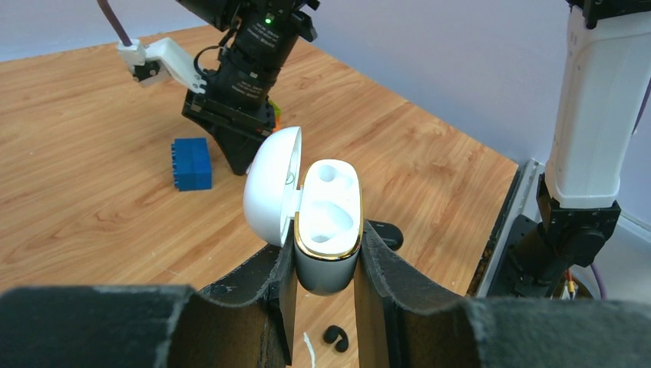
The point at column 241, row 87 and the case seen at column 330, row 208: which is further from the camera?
The point at column 241, row 87 is more distant.

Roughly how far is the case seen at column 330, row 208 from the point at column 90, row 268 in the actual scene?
Estimated: 32 cm.

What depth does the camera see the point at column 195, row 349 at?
The point at column 195, row 349 sits about 4 cm away.

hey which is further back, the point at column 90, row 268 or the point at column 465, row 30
The point at column 465, row 30 is further away.

